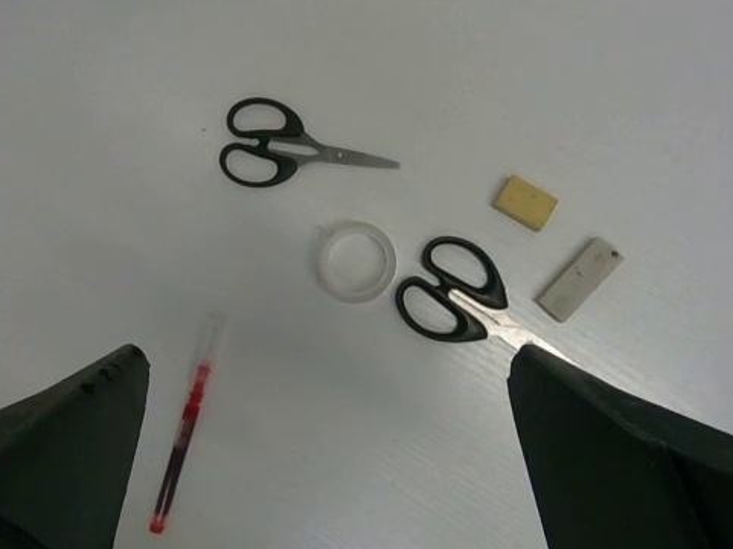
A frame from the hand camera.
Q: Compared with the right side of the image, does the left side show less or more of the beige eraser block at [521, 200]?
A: less
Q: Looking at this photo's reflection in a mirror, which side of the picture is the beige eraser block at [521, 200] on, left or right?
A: left
